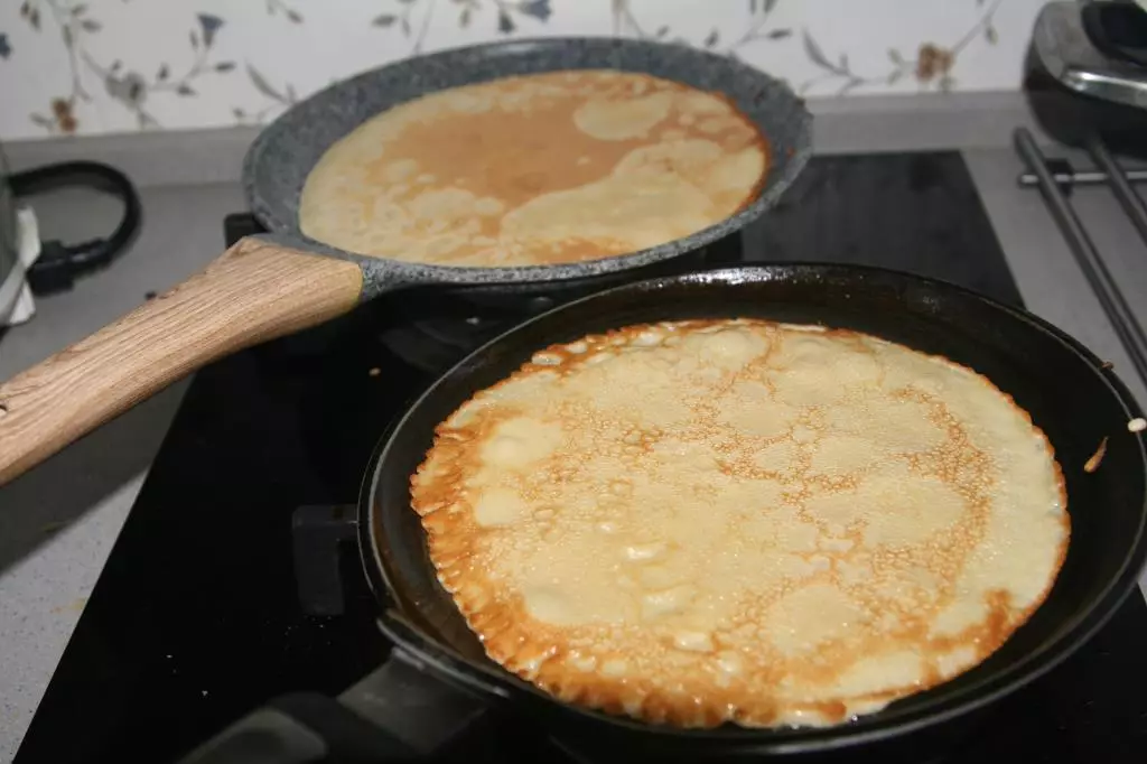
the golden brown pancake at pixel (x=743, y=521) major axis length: 22.4 cm
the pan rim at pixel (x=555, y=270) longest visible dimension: 23.4 cm
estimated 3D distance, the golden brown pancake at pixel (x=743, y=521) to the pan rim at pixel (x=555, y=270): 13.2 cm
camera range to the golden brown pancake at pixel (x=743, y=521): 57.2 cm
